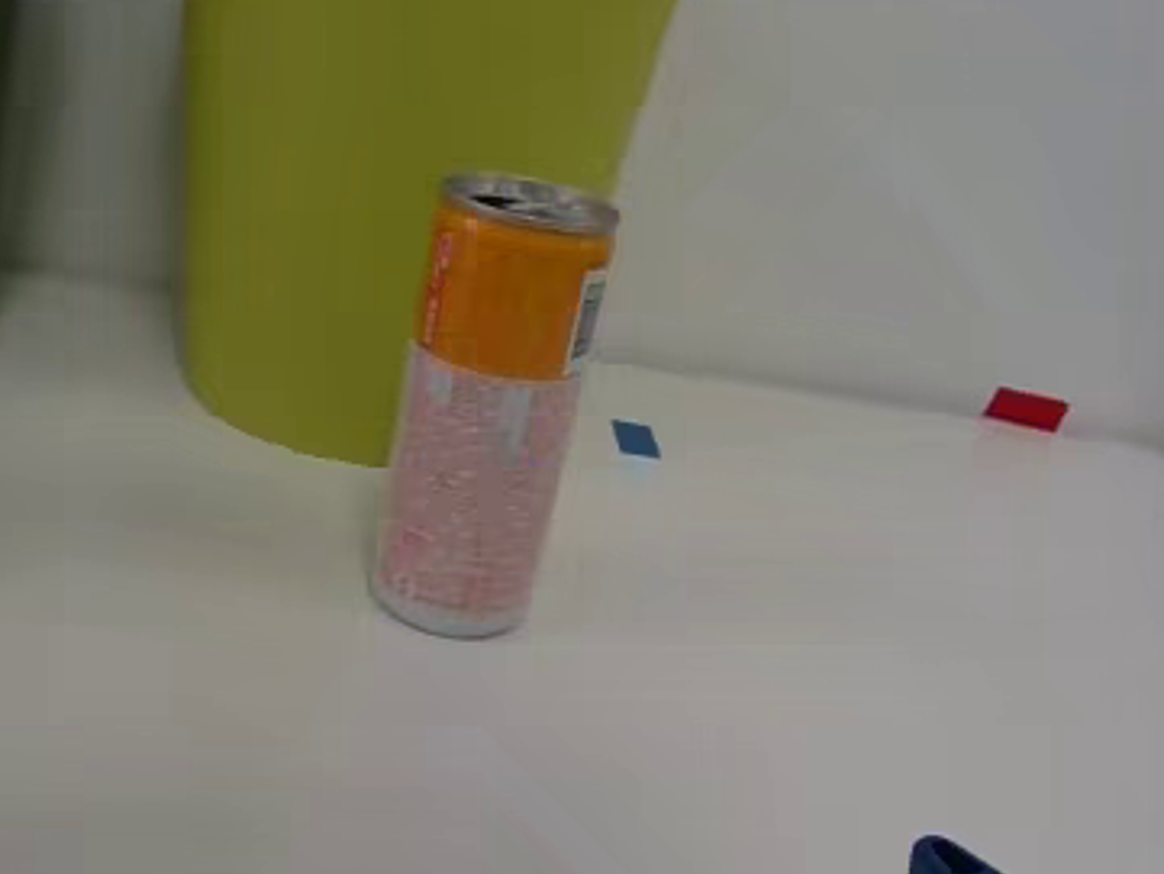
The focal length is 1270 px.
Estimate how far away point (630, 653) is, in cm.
40.8
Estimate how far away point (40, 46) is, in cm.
58.6
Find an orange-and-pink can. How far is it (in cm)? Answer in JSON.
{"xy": [498, 407], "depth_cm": 35.9}
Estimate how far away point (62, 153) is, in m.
0.611
